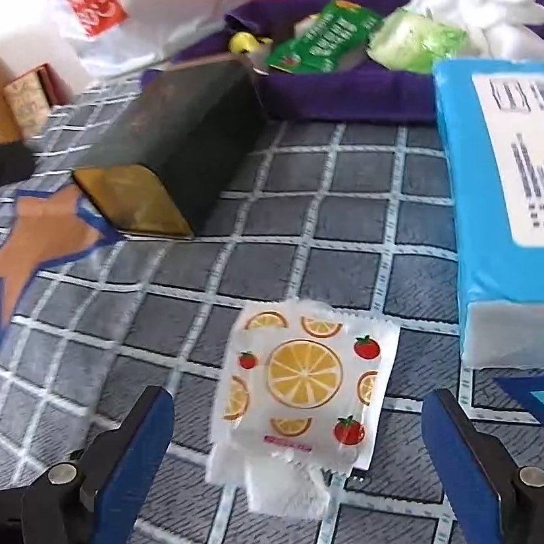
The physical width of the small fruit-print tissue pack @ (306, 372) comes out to 6 centimeters.
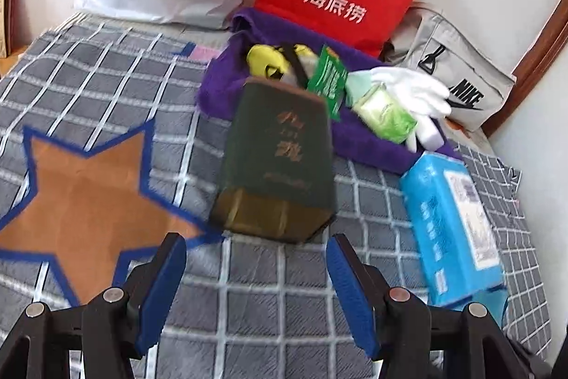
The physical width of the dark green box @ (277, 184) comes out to 8 centimeters.
